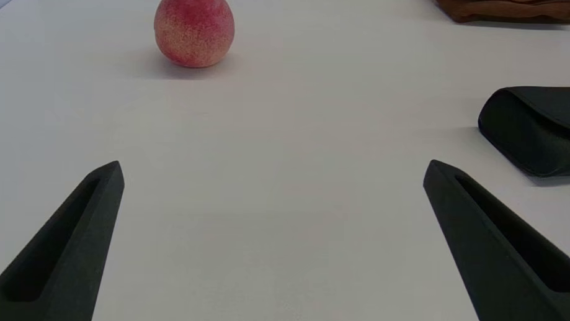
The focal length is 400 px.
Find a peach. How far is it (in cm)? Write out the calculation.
Pixel: (195, 20)
Edge pixels: (159, 48), (227, 2)
Span in pixels = sqrt((227 - 159)^2 + (48 - 2)^2) = 82 px
Physical span ≈ 7.4 cm
Depth = focal length * physical span / span in pixels = 400 * 7.4 / 82 = 36.1 cm
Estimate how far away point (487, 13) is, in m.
0.473
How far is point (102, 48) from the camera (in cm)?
42.7
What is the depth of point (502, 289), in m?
0.084
